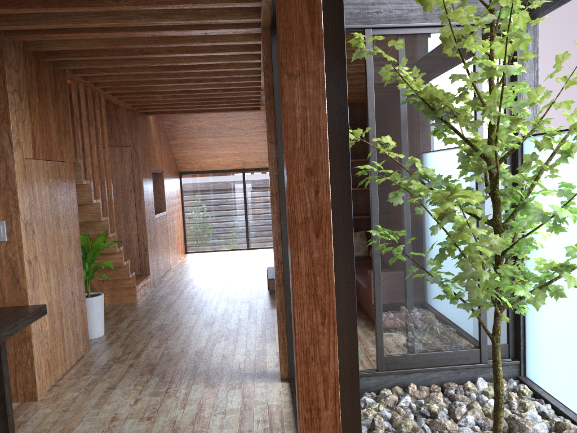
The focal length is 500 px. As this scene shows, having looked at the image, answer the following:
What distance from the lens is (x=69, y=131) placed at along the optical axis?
4.01 m

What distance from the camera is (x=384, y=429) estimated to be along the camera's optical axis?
286cm

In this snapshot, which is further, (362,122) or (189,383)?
(362,122)

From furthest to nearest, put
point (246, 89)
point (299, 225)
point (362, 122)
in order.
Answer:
point (362, 122)
point (246, 89)
point (299, 225)

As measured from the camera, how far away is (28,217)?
3.22 m

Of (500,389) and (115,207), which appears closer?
(500,389)

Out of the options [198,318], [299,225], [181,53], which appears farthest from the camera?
[198,318]

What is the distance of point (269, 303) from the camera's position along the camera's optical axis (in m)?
5.44

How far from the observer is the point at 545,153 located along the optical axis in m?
3.06

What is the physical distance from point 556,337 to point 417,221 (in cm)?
109

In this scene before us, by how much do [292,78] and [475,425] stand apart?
8.44ft

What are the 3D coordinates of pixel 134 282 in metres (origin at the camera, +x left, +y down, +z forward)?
(1.87, 0.73, 5.76)

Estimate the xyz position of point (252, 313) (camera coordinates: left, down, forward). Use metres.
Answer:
(0.45, 0.95, 5.04)

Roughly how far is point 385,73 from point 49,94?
2.60 meters

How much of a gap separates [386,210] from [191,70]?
2125mm

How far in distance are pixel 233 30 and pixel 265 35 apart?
20 cm

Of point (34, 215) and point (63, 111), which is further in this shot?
point (63, 111)

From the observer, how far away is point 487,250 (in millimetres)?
1963

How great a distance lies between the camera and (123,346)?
166 inches

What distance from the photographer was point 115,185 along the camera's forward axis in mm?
6405

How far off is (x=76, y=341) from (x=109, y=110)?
3.42 metres

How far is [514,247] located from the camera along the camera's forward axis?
249cm

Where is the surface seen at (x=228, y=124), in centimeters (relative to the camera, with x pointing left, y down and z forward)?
(113, -156, 826)
